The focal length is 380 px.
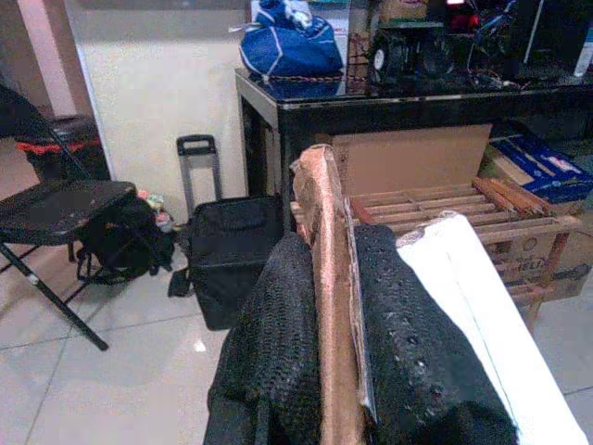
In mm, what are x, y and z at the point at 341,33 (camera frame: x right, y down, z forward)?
(138, -633, 1266)

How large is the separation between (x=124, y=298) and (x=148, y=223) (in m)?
0.28

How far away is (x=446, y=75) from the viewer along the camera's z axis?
1.03 m

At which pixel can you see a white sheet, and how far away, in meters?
[481, 306], 0.123 meters

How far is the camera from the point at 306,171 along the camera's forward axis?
0.11 metres

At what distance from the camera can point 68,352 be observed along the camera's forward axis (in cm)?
105.3

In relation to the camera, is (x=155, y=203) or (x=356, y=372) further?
(x=155, y=203)

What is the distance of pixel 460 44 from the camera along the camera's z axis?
1037 mm

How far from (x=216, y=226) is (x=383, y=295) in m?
1.23

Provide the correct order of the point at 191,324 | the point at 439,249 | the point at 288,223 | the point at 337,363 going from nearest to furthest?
the point at 337,363 < the point at 439,249 < the point at 288,223 < the point at 191,324

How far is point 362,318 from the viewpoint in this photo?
0.06 metres

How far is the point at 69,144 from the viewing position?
1.54 meters

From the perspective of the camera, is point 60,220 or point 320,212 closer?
point 320,212

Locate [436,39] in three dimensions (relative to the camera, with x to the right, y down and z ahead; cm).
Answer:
(38.3, -51.2, 105.3)

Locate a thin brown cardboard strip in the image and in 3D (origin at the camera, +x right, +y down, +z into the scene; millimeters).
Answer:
(330,278), at (5, 10, 69)

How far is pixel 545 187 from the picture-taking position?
1.00m

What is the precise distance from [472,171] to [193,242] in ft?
2.74

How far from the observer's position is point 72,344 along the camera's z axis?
1080 millimetres

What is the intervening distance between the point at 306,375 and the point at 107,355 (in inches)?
46.49
